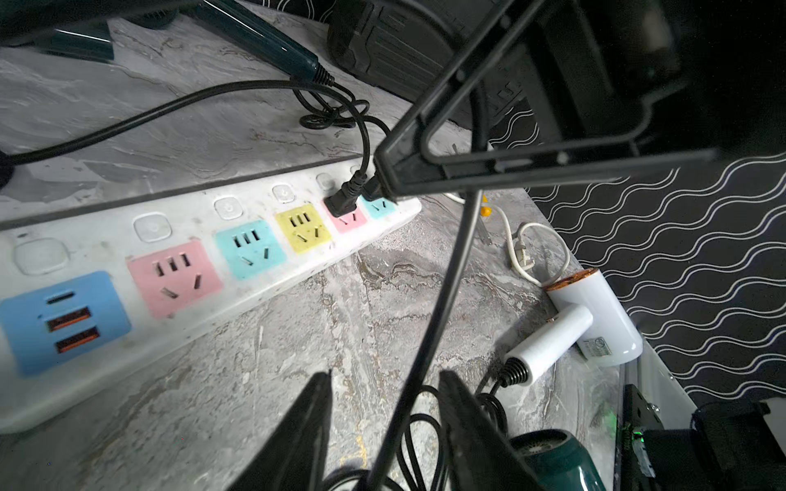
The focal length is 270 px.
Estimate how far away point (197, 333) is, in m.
0.15
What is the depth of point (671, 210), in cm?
50.6
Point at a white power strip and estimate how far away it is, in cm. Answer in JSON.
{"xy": [121, 282], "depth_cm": 13.8}
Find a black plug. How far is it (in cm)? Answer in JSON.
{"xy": [339, 203], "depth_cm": 22.8}
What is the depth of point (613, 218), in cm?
56.1
